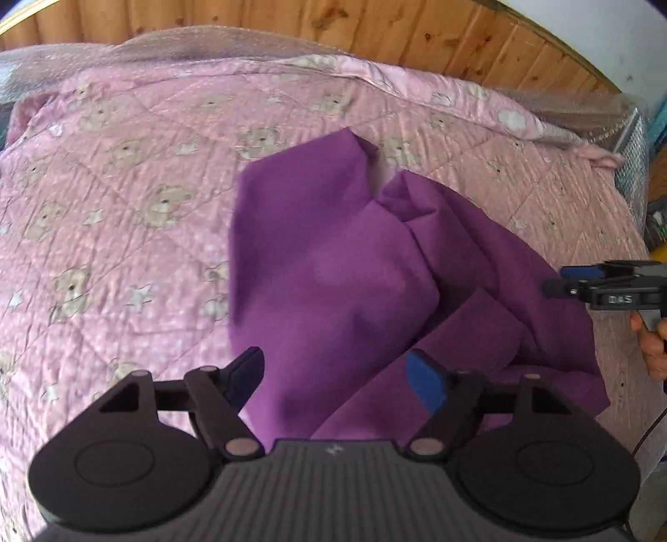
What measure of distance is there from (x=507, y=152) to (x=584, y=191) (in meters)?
0.22

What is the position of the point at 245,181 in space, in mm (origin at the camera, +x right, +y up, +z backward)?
(-87, 98, -279)

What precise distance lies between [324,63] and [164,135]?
0.860ft

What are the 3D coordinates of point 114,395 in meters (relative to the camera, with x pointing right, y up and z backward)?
(-0.067, -0.034, -0.071)

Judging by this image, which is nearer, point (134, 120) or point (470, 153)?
point (134, 120)

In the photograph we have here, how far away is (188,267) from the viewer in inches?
9.93

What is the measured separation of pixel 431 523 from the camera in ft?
0.13

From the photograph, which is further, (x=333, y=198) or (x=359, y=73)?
(x=359, y=73)

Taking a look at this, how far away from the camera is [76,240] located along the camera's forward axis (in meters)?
0.23

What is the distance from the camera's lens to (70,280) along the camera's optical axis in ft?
0.72

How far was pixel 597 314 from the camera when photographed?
33.2 cm

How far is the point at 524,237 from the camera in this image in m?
0.35

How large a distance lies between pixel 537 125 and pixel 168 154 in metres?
0.62

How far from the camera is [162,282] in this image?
24.1 cm

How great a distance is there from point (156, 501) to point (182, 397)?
51 mm

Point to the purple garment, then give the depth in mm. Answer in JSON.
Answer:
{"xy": [333, 267], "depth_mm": 252}

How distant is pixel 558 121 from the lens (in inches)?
19.10

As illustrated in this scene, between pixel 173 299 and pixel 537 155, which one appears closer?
pixel 173 299
